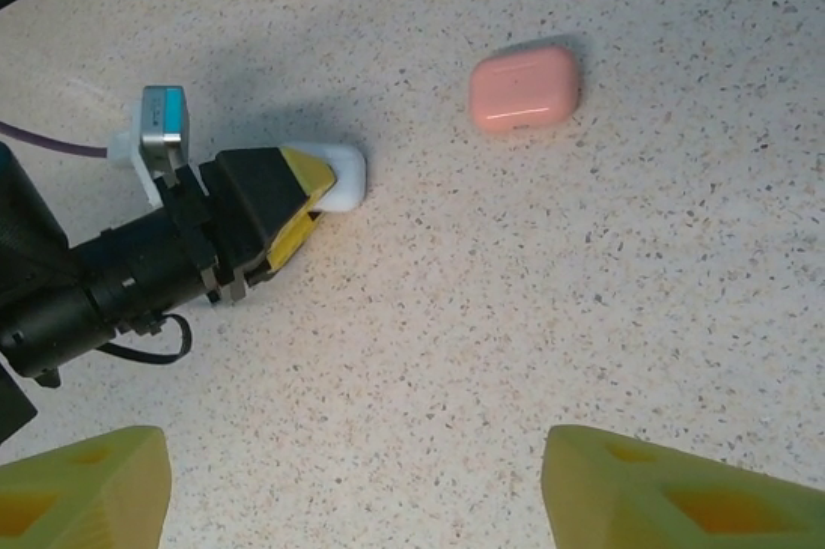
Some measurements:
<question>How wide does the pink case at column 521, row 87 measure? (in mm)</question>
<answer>42</answer>
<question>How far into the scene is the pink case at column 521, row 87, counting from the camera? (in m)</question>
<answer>0.321</answer>
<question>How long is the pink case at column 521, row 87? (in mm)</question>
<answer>58</answer>
